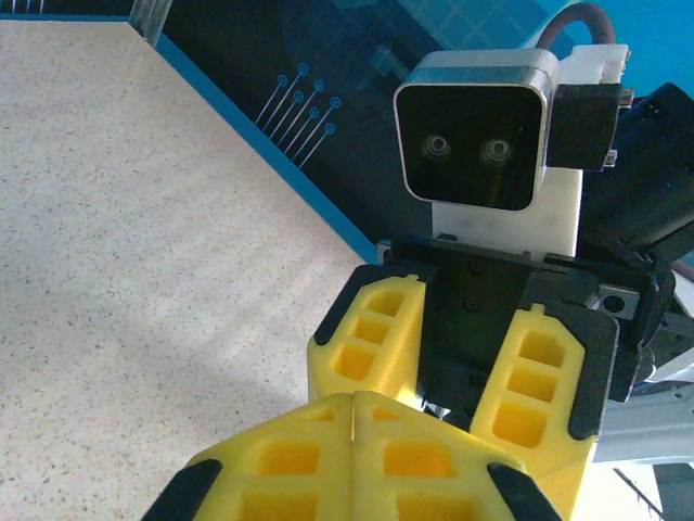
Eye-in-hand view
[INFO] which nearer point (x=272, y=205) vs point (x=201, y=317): point (x=201, y=317)
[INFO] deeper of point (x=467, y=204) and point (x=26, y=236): point (x=26, y=236)
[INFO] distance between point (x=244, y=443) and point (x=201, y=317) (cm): 41.8
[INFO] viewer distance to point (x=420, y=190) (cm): 14.9
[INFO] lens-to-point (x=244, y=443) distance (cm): 6.7
